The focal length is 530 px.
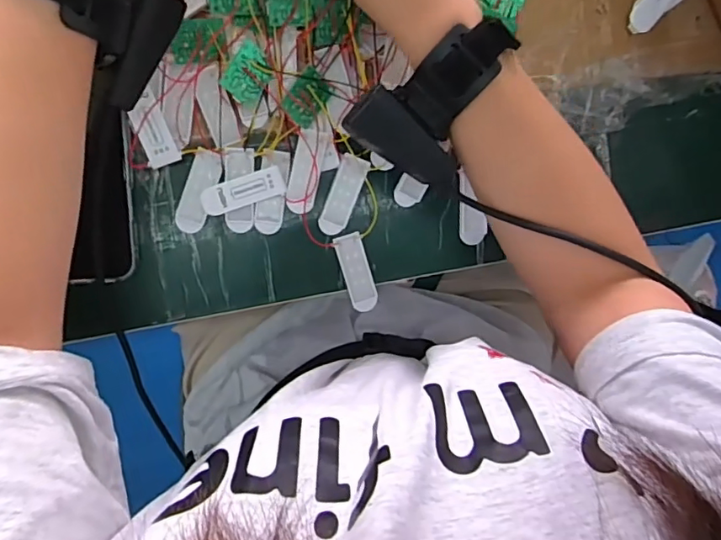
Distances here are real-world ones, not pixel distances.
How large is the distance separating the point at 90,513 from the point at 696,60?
497mm

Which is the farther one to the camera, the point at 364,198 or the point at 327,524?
the point at 364,198

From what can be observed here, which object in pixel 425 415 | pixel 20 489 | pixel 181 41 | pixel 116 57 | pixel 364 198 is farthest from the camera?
pixel 364 198

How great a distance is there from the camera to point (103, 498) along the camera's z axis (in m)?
0.239

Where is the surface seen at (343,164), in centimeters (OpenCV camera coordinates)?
(-1.2, -7.5, 38.2)

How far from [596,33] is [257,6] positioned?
249mm

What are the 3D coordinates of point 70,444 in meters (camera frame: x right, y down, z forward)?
(-0.126, 0.076, 0.230)

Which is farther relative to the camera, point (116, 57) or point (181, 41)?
point (181, 41)

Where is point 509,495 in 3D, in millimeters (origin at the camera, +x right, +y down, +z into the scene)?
(64, 97, 229)

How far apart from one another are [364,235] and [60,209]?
0.647ft

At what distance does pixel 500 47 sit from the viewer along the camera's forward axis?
0.298 meters

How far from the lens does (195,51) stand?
0.341 metres

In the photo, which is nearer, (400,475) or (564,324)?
(400,475)

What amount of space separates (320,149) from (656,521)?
284 mm

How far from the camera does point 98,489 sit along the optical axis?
236 mm

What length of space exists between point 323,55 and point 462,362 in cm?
22.4

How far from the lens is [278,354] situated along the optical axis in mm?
465

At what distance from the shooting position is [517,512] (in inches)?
8.81

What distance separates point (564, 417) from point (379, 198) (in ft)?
0.672

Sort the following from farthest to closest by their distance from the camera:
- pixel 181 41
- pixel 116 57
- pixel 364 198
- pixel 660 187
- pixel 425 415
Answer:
1. pixel 660 187
2. pixel 364 198
3. pixel 181 41
4. pixel 116 57
5. pixel 425 415

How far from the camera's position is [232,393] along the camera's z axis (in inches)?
19.26

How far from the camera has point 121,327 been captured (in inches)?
14.64

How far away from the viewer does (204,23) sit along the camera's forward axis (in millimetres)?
334
